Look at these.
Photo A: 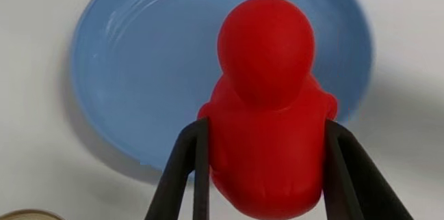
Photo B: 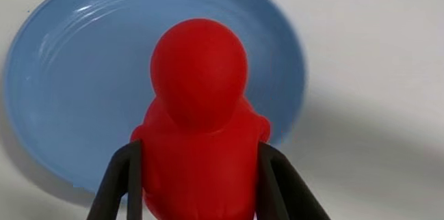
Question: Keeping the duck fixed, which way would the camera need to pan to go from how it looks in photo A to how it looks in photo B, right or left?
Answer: right

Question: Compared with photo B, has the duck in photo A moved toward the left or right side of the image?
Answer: right

